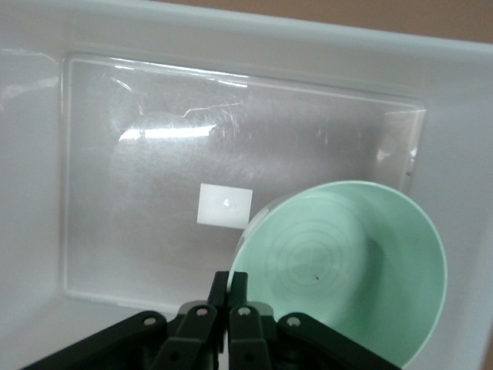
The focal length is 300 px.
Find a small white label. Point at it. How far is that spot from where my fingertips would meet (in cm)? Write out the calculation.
Where the fingertips would meet: at (230, 301), depth ≈ 16.4 cm
Small white label: at (225, 206), depth ≈ 25.9 cm
Forward = object depth - fingertip depth = 25.9 - 16.4 = 9.5 cm
Right of the fingertips ≈ -1.0 cm
Down from the fingertips ≈ -4.7 cm
Total distance = √(forward² + right² + down²) = √(9.5² + (-1.0)² + (-4.7)²) = 10.6 cm
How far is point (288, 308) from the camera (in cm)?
20.2
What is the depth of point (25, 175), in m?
0.219
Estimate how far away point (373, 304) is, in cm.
18.8
